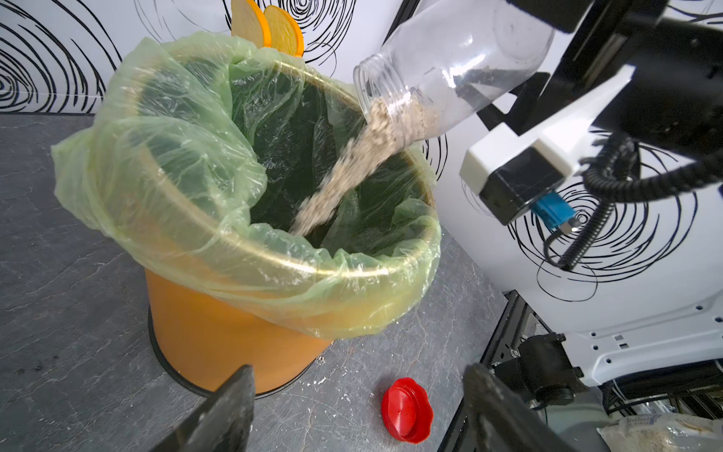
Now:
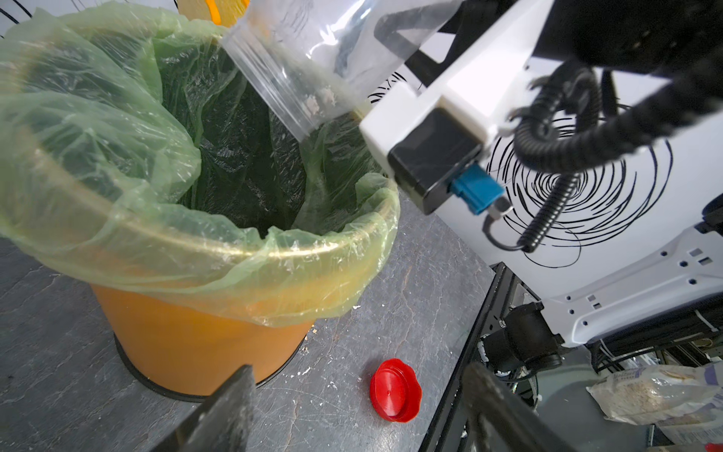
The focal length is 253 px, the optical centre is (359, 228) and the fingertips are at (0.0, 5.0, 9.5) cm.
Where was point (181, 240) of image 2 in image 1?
[270, 256]
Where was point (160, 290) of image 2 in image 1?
[241, 297]
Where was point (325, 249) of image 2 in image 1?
[384, 273]
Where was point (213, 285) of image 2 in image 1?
[291, 299]
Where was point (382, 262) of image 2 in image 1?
[426, 288]
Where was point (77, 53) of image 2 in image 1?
[176, 79]
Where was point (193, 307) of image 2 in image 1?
[256, 313]
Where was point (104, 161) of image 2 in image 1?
[213, 182]
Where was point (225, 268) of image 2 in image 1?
[304, 284]
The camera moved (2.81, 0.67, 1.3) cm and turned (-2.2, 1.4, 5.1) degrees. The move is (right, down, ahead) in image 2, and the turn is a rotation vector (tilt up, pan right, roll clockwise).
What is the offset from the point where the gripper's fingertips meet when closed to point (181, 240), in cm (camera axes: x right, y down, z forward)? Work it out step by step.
Same point in image 1: (270, 256)
Lens distortion: small
With the camera's turn undone = (270, 256) rotated by (2.2, -1.4, -5.1) degrees = (266, 255)
Shift in x = 266 − 181 = 85 px
Pixels from centre = 266 − 359 = -93 px
Depth = (focal length × move right − pixels from centre × move ahead) ÷ shift = (253 × 2.81 − (-93) × 1.3) ÷ 85 = (710.93 − (-120.9)) ÷ 85 = 831.83 ÷ 85 = 9.8 cm
Right of the camera = (x − centre x) × depth ÷ focal length = (181 − 359) × 9.8 ÷ 253 = -6.9 cm
Down from the camera = (y − centre y) × depth ÷ focal length = (240 − 228) × 9.8 ÷ 253 = 0.5 cm
From the fingertips = (right, down, depth) − fingertips = (-6.9, 0.5, 9.8) − (0.0, 5.0, 9.5) = (-6.9, -4.5, 0.3) cm
Between the fingers? no
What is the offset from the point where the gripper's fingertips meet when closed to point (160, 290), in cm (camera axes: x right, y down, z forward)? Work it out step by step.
Same point in image 1: (241, 297)
Lens distortion: small
With the camera's turn undone = (241, 297) rotated by (2.2, -1.4, -5.1) degrees = (241, 298)
Shift in x = 241 − 160 = 81 px
Pixels from centre = 241 − 359 = -118 px
Depth = (focal length × move right − pixels from centre × move ahead) ÷ shift = (253 × 2.81 − (-118) × 1.3) ÷ 81 = (710.93 − (-153.4)) ÷ 81 = 864.33 ÷ 81 = 10.7 cm
Right of the camera ≈ -8.4 cm
Down from the camera ≈ 2.4 cm
From the fingertips = (right, down, depth) − fingertips = (-8.4, 2.4, 10.7) − (0.0, 5.0, 9.5) = (-8.4, -2.6, 1.2) cm
Between the fingers? no
